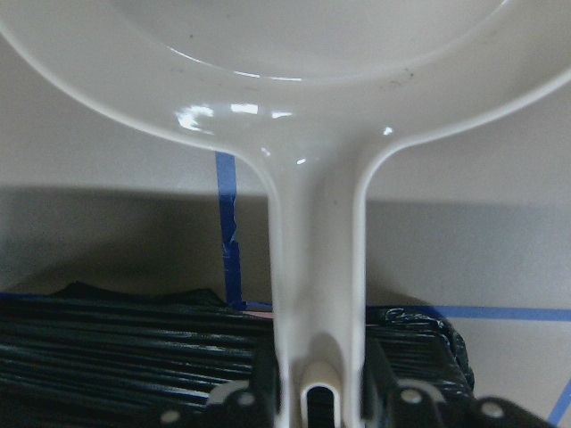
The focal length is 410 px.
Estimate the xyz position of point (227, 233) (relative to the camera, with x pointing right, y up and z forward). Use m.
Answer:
(-0.034, -0.010, 0.237)

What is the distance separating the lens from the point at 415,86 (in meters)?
0.160

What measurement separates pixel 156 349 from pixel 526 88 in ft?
0.685

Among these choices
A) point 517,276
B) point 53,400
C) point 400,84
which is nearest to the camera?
point 400,84

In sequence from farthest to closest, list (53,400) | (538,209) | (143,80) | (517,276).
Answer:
(517,276) → (538,209) → (53,400) → (143,80)

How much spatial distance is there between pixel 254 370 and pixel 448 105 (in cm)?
11.6

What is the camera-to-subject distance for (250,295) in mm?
259

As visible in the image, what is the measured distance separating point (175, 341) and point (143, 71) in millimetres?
150

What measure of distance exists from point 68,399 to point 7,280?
104mm

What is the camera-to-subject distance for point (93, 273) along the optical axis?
0.255m

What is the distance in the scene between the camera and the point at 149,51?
14.8 cm

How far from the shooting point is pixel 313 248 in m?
0.135

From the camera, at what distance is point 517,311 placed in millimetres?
260

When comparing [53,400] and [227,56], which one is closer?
[227,56]

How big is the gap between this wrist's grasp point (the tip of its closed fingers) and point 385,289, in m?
0.105

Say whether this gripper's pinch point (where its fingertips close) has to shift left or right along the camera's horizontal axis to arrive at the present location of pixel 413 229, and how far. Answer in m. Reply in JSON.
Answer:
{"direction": "right", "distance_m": 0.059}

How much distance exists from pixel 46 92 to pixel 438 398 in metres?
0.213

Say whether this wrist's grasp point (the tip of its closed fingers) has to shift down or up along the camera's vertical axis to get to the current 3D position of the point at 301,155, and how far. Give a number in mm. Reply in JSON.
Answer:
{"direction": "up", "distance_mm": 78}

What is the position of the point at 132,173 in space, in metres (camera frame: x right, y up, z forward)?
(-0.082, 0.022, 0.221)

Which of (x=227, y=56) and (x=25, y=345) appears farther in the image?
(x=25, y=345)

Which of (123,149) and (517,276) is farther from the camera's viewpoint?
(517,276)

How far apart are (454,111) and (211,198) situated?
0.132m

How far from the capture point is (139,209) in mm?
232

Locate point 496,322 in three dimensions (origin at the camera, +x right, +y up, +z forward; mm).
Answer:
(134, -69, 265)

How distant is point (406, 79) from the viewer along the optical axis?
0.162 meters

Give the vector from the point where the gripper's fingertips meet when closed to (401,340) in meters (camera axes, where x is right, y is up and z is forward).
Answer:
(0.055, -0.015, 0.081)

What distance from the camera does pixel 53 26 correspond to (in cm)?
12.5
